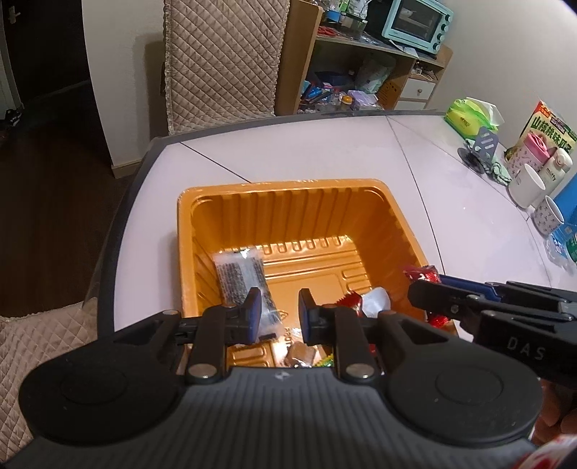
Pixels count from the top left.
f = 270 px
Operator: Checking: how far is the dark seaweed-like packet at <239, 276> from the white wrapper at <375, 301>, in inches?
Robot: 5.5 inches
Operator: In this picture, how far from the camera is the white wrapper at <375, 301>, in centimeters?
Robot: 25.7 centimeters
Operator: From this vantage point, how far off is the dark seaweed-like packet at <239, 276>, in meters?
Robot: 0.235 meters
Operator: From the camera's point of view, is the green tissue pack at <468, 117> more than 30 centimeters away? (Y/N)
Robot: Y
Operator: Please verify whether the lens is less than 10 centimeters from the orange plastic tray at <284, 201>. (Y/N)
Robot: N
